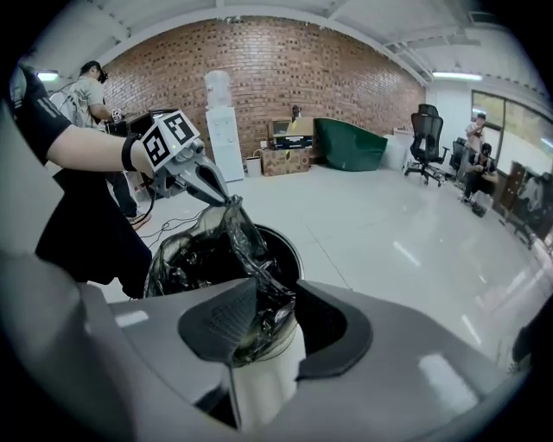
What's the depth of the point at <276, 137> in this frame? No need to be exact.
1.4 metres.
How far away does the point at <373, 127> sit from the point where this was shot? No need to be exact.
1.9 metres.
Please report the distance between the lens and the point at <255, 181>. No need to be exact.
1.5 metres.
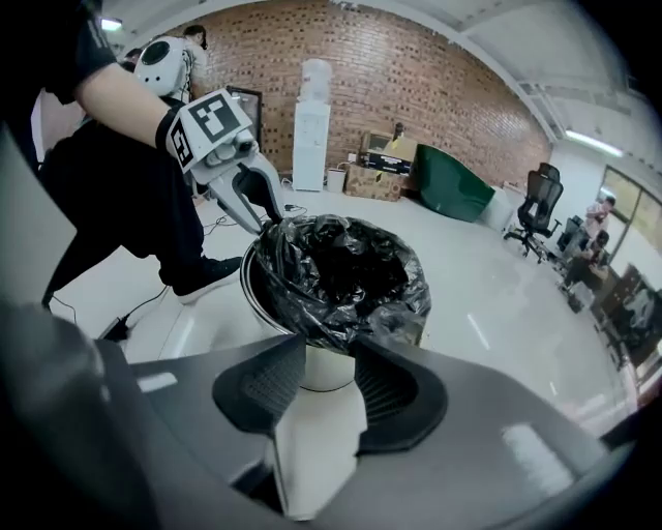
What's the depth of the point at <472, 284> in this frame? No need to be exact.
0.7 metres.
How far away does the point at <393, 223> sit from the point where this was shot? No need to be exact.
1.1 metres.
Please report the distance between the lens and the point at <321, 179>. No need to be exact.
1.5 metres.
